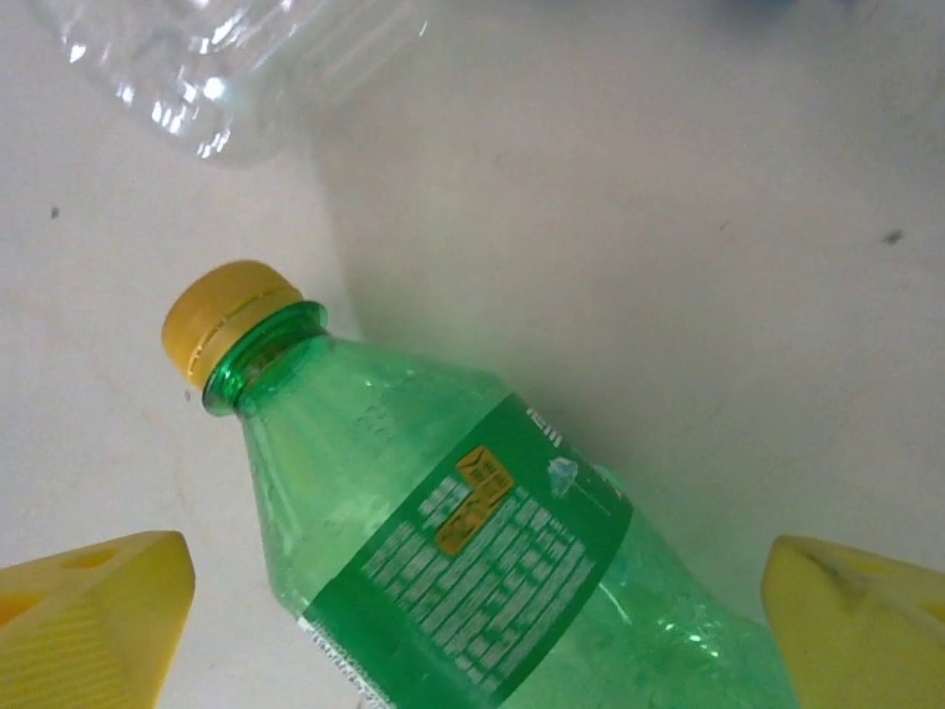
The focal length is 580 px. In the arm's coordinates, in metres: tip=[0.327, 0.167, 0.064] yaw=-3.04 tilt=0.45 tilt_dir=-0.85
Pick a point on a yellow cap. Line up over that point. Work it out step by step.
Yellow cap: pixel (229, 310)
Where the gripper would land: (532, 471)
Offset right in the picture ≈ -0.050 m
Offset up in the picture ≈ 0.039 m
Picture right, in the arm's axes = (cos(yaw), sin(yaw)) = (cos(-3.04), sin(-3.04)) = (-0.995, -0.101)
Picture up, in the arm's axes = (-sin(yaw), cos(yaw)) = (0.101, -0.995)
Move = offset right × picture right + offset up × picture up = -0.050 × (-0.995, -0.101) + 0.039 × (0.101, -0.995) = (0.054, -0.034) m
New position = tip + move = (0.327, 0.167) + (0.054, -0.034) = (0.381, 0.133) m
Length of the move = √(0.054² + (-0.034)²) = 0.064 m
Lined up to begin with (within 0.02 m)? 0.064 ≥ 0.02, so no
